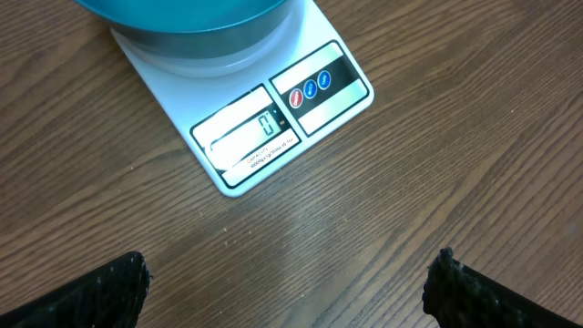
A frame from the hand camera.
Distance from the fingertips to the white scale at [253, 103]: sixteen centimetres.
